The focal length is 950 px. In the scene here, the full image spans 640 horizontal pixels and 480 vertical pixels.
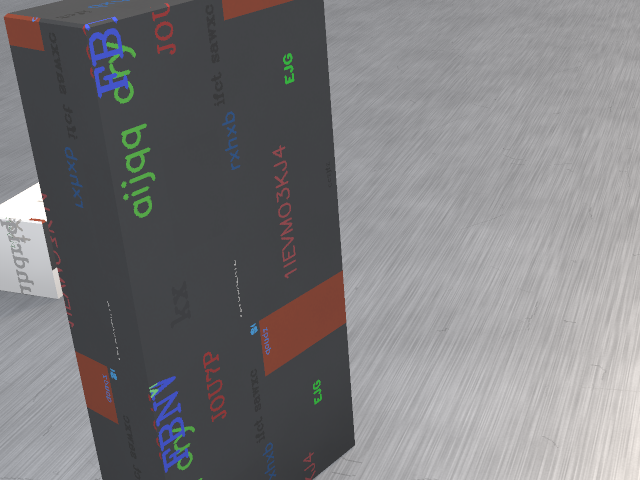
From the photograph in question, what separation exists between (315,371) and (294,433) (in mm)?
22

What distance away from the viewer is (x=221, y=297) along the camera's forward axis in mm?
279

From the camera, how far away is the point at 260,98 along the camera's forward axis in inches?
10.73

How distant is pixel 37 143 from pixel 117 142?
3.2 cm

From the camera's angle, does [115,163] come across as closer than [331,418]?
Yes

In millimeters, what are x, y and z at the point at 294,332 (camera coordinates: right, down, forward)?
(-8, 30, 309)

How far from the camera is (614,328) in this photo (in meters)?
0.415

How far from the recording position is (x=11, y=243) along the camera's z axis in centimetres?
47.4

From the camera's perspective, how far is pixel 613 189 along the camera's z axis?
55.4 centimetres

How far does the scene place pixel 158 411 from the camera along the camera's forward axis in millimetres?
270

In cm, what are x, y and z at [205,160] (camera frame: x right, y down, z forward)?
(-3.2, -2.2, 26.2)

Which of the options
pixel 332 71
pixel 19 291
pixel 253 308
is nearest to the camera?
pixel 253 308

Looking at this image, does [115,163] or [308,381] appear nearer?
[115,163]

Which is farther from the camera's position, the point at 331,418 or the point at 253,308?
the point at 331,418

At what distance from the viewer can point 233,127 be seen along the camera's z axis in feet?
0.876

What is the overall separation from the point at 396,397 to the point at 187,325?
0.442 feet

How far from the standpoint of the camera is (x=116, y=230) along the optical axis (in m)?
0.246

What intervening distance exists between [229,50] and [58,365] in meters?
0.215

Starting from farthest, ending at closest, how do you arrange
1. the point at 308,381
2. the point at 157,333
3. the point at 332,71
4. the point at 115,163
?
the point at 332,71
the point at 308,381
the point at 157,333
the point at 115,163

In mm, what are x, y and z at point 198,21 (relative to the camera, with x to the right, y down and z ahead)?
(-32, -57, 248)

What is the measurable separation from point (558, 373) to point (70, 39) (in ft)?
0.808

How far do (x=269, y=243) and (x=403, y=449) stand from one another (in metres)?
0.107

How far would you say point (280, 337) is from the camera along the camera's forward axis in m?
0.305
